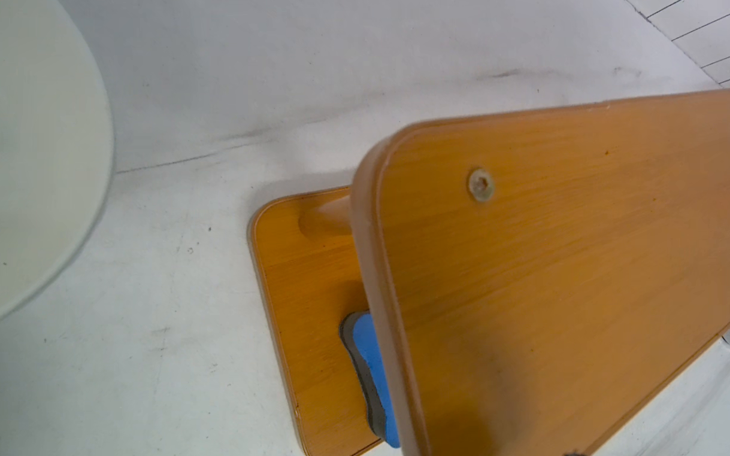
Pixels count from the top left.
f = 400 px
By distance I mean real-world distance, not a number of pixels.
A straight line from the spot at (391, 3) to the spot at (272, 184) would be 5.3 in long.
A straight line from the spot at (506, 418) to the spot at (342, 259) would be 5.5 in long.
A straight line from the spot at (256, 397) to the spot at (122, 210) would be 4.0 in long.
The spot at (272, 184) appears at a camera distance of 8.6 in.
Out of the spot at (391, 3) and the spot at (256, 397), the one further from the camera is the spot at (391, 3).
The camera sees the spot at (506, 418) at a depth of 3.7 in.
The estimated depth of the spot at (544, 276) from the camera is 4.1 in.
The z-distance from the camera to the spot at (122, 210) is 7.5 in.
